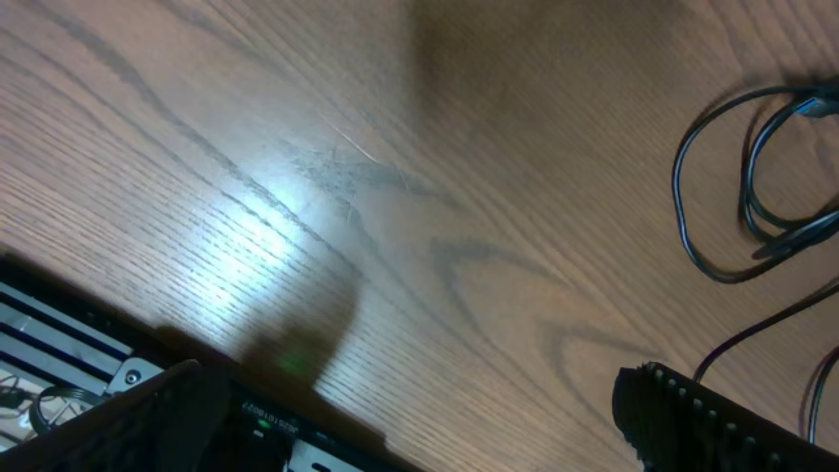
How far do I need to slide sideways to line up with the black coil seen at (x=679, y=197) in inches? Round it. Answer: right by 7
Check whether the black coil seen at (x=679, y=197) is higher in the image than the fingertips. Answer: yes
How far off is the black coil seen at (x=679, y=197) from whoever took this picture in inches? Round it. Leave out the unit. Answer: 12
